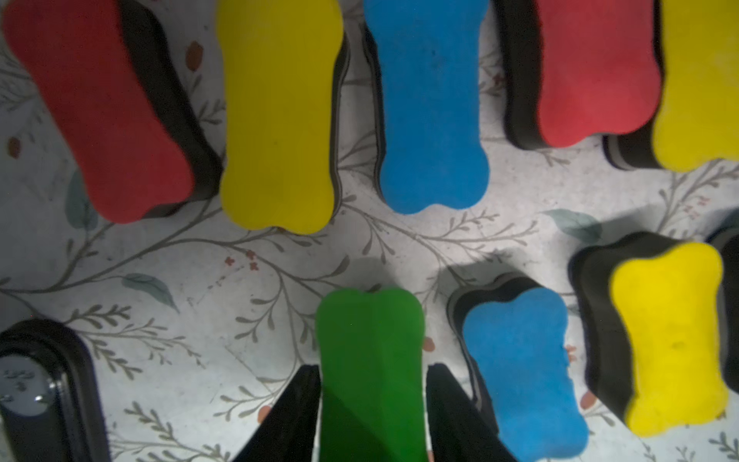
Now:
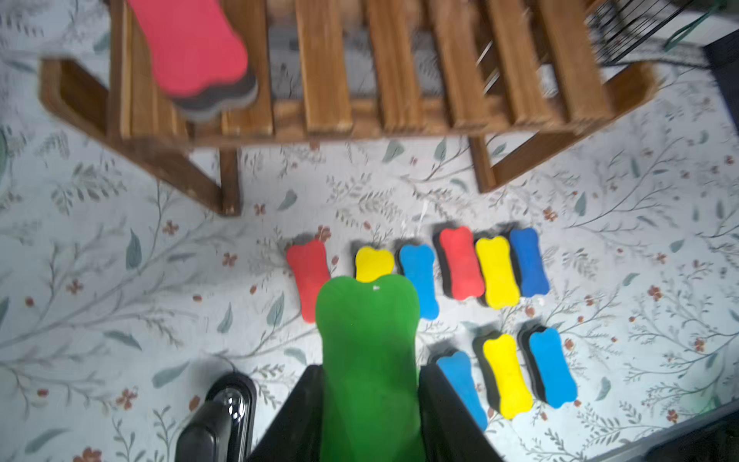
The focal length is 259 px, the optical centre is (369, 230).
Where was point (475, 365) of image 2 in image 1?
[570, 310]
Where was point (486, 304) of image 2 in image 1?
[647, 158]
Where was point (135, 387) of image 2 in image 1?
out of view
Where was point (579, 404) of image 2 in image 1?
out of view
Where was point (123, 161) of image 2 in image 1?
out of view
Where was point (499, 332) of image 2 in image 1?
[655, 235]
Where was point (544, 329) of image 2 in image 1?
out of view
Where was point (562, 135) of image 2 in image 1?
out of view
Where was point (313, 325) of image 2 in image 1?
[172, 225]
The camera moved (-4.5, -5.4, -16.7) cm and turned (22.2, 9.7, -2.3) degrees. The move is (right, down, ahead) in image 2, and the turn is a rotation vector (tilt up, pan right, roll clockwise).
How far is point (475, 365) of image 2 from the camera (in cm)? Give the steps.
Same point in image 1: (570, 310)
Lens distortion: small, but non-square pixels can throw off triangulation
Depth by eye ≈ 27.2 cm
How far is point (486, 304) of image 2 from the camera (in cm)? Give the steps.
Same point in image 1: (647, 158)
Lens distortion: small
With the camera's turn undone = (647, 158) rotated by (-22.2, -9.7, 2.3) degrees = (563, 272)
Shift in x = 563 - 486 = 77 px
Pixels from centre = 563 - 369 = 194 px
Depth = (focal length · move right - pixels from centre · move ahead) / shift = (259 · (-4.5) - 194 · (-16.7)) / 77 = (-1165.5 - (-3239.8)) / 77 = 2074.3 / 77 = 26.9 cm
